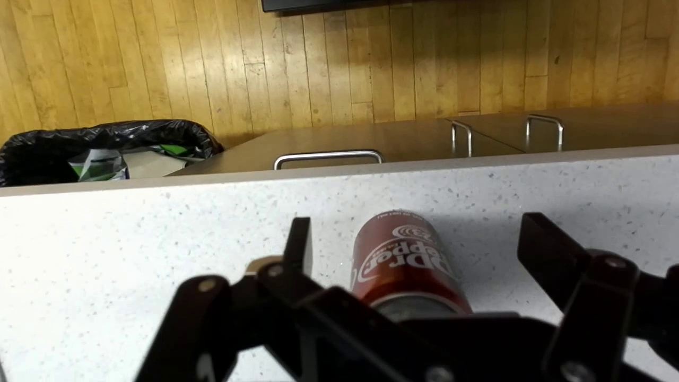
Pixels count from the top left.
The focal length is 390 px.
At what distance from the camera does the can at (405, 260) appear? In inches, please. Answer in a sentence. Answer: From the viewpoint of this photo, the can at (405, 260) is 7 in away.
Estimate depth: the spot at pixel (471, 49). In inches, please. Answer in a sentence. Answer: The spot at pixel (471, 49) sits 39 in from the camera.
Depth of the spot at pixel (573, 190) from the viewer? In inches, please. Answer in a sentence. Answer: The image puts the spot at pixel (573, 190) at a depth of 10 in.
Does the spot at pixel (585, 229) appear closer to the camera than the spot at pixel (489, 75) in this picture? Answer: Yes.
